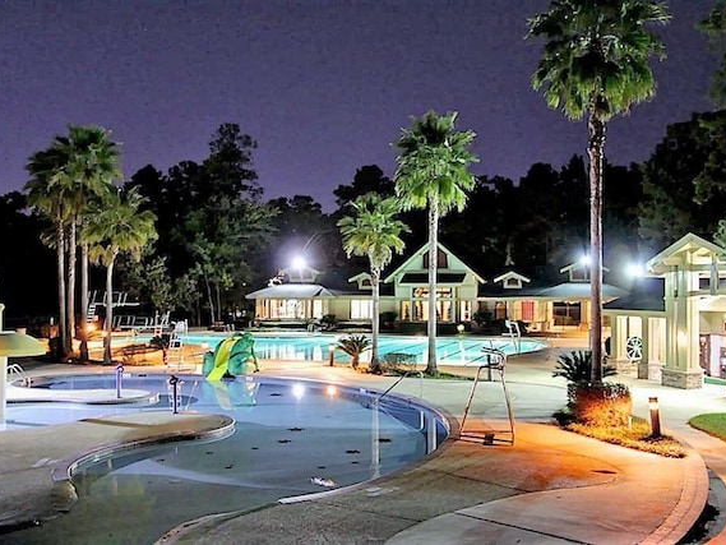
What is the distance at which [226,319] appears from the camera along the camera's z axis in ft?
168

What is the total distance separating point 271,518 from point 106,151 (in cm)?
2110

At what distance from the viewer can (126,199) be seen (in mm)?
28352

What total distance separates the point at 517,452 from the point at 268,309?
40.7 m

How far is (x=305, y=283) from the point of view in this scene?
50.6 m

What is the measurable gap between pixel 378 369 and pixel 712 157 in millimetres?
15084

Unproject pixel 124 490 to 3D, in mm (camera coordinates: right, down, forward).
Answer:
(-3514, 3213, 10966)

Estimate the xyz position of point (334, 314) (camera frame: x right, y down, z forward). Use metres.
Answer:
(-1.89, 2.84, 50.22)

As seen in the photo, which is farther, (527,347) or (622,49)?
(527,347)

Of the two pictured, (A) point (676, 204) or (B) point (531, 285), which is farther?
(B) point (531, 285)

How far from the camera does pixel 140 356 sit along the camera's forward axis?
29.7 meters

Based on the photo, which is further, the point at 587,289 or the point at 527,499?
the point at 587,289

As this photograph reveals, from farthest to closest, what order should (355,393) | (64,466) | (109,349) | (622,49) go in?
1. (109,349)
2. (355,393)
3. (622,49)
4. (64,466)

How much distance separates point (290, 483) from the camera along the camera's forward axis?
37.6 feet

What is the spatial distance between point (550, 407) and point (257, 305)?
36.8 metres

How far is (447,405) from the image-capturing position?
17.0 m

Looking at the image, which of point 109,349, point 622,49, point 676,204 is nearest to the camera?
point 622,49

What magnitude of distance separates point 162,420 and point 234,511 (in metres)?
5.96

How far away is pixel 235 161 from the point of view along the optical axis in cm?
5593

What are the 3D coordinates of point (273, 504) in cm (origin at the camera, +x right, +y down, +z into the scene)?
(-109, 284, 910)

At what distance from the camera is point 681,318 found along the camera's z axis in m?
19.8

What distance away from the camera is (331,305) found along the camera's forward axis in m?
50.9

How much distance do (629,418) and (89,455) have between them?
31.7 feet
